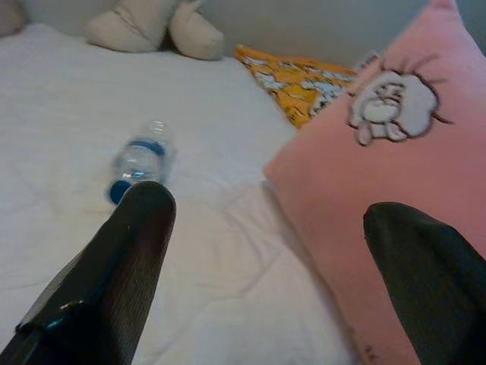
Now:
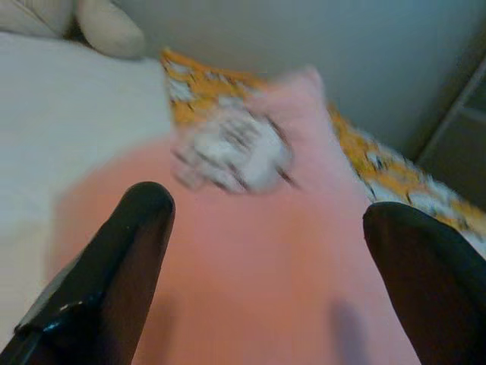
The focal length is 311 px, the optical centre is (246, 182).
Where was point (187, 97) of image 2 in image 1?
[280, 86]
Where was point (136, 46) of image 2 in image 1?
[219, 48]
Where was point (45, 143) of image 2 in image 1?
[209, 132]
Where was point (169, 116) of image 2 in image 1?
[274, 104]
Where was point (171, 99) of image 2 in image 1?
[269, 90]
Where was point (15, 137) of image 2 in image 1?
[188, 129]
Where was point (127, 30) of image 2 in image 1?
[212, 34]
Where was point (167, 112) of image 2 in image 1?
[270, 100]
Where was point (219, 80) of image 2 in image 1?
[292, 69]
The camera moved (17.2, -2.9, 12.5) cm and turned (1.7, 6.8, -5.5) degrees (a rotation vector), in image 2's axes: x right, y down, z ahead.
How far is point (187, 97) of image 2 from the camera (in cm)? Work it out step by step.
In image 1: (280, 86)
Lens distortion: small
Without the rotation = (280, 86) rotated by (-1.7, -6.8, 5.5) degrees = (251, 99)
Parallax in x = 251 - 187 = 64 px
Pixels from centre = 251 - 246 = 5 px
Depth = (focal length * move right - pixels from centre * move ahead) / parallax = (311 * 17.2 - 5 * 12.5) / 64 = (5349.2 - 62.5) / 64 = 5286.7 / 64 = 82.6 cm
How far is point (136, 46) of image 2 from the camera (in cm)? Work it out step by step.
In image 1: (219, 48)
Lens distortion: small
Without the rotation = (219, 48) rotated by (-1.7, -6.8, 5.5) degrees = (195, 53)
Parallax in x = 195 - 136 = 59 px
Pixels from centre = 195 - 246 = -51 px
Depth = (focal length * move right - pixels from centre * move ahead) / parallax = (311 * 17.2 - (-51) * 12.5) / 59 = (5349.2 - (-637.5)) / 59 = 5986.7 / 59 = 101.5 cm
